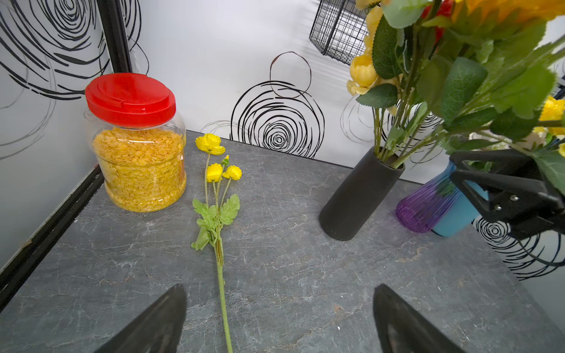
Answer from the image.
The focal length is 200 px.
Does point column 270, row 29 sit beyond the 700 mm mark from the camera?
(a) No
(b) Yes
(a)
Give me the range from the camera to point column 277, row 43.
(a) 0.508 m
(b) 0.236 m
(a)
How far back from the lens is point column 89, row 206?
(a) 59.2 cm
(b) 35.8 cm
(b)
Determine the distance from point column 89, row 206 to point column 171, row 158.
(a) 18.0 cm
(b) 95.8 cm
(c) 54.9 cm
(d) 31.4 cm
(a)
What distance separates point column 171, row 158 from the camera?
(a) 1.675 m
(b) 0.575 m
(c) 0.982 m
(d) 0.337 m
(d)
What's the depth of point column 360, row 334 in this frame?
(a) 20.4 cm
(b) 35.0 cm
(b)
